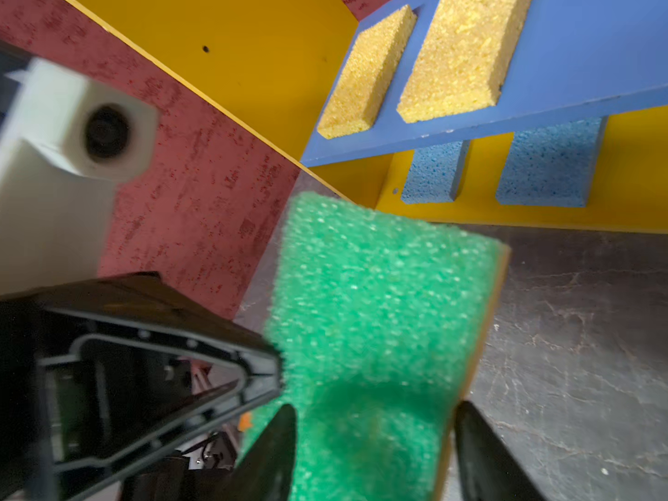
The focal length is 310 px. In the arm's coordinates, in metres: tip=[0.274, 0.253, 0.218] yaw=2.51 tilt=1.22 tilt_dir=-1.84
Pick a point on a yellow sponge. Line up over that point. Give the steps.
Yellow sponge: pixel (457, 77)
Where the gripper would land: (372, 422)
Offset right in the picture ≈ 0.042 m
Offset up in the picture ≈ 0.185 m
Picture right, in the arm's axes = (cos(yaw), sin(yaw)) = (cos(2.51), sin(2.51)) = (-0.807, 0.590)
Picture up, in the arm's axes = (-sin(yaw), cos(yaw)) = (-0.590, -0.807)
Move = offset right * picture right + offset up * picture up = 0.042 * (-0.807, 0.590) + 0.185 * (-0.590, -0.807) = (-0.143, -0.125) m
Goal = tip + move = (0.274, 0.253) + (-0.143, -0.125) = (0.131, 0.128) m
Length of the move = sqrt((-0.143)^2 + (-0.125)^2) = 0.190 m
Lined up before the move (within 0.02 m)? 0.190 >= 0.02, so no
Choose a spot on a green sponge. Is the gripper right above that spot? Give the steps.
Green sponge: pixel (387, 285)
Where the gripper would land: (372, 422)
Offset right in the picture ≈ 0.019 m
Offset up in the picture ≈ 0.033 m
Picture right, in the arm's axes = (cos(yaw), sin(yaw)) = (cos(2.51), sin(2.51)) = (-0.807, 0.590)
Picture up, in the arm's axes = (-sin(yaw), cos(yaw)) = (-0.590, -0.807)
Move = offset right * picture right + offset up * picture up = 0.019 * (-0.807, 0.590) + 0.033 * (-0.590, -0.807) = (-0.035, -0.015) m
Goal = tip + move = (0.274, 0.253) + (-0.035, -0.015) = (0.239, 0.238) m
Length of the move = sqrt((-0.035)^2 + (-0.015)^2) = 0.038 m
Lined up (within 0.02 m)? 0.038 >= 0.02, so no
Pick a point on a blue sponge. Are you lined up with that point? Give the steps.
Blue sponge: pixel (552, 155)
Where the gripper would land: (372, 422)
Offset right in the picture ≈ 0.067 m
Offset up in the picture ≈ 0.206 m
Picture right, in the arm's axes = (cos(yaw), sin(yaw)) = (cos(2.51), sin(2.51)) = (-0.807, 0.590)
Picture up, in the arm's axes = (-sin(yaw), cos(yaw)) = (-0.590, -0.807)
Move = offset right * picture right + offset up * picture up = 0.067 * (-0.807, 0.590) + 0.206 * (-0.590, -0.807) = (-0.176, -0.127) m
Goal = tip + move = (0.274, 0.253) + (-0.176, -0.127) = (0.098, 0.126) m
Length of the move = sqrt((-0.176)^2 + (-0.127)^2) = 0.217 m
Lined up (within 0.02 m)? 0.217 >= 0.02, so no
